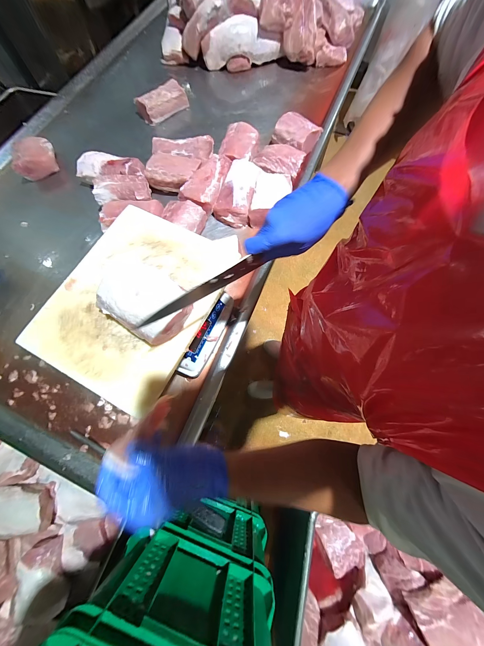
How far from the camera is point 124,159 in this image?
74.4cm

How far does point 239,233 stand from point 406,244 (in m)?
0.597

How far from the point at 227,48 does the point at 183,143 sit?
0.619 metres

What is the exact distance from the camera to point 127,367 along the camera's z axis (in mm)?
411

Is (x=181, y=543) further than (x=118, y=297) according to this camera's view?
Yes

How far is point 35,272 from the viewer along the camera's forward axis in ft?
2.280

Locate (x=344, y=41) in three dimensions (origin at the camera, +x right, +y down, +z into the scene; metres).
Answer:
(0.453, -1.248, 0.967)

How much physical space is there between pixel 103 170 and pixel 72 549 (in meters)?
1.106

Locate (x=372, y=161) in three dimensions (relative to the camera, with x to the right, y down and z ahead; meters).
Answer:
(0.163, -0.202, 0.272)

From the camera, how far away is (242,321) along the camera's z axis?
0.588 metres

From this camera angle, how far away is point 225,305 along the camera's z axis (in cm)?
56.3

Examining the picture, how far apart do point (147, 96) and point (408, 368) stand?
1.249m

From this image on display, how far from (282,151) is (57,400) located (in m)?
1.017

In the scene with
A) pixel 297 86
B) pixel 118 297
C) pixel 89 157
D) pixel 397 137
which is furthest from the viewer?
pixel 297 86

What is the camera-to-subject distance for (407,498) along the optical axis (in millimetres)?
205

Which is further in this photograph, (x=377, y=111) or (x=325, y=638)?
(x=325, y=638)

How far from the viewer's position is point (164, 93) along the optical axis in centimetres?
87.0

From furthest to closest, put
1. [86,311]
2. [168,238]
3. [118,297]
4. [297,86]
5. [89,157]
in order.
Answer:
[297,86]
[89,157]
[168,238]
[86,311]
[118,297]

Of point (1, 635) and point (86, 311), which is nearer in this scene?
point (86, 311)

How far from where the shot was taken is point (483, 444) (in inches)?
4.16

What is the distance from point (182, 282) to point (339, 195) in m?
0.316

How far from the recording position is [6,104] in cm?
134.7

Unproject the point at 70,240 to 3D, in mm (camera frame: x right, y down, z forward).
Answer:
(-578, -277, 735)
